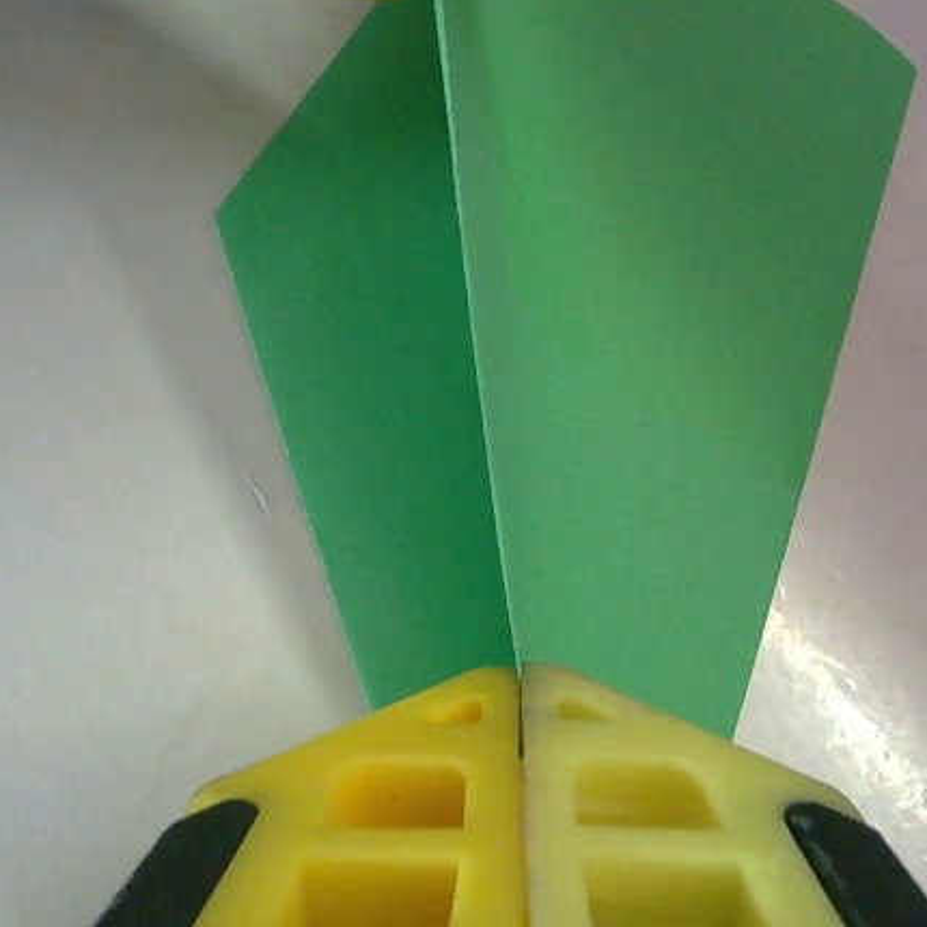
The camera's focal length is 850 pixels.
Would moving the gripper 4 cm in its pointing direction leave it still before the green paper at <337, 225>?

yes

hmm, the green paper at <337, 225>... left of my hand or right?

Easy: left.

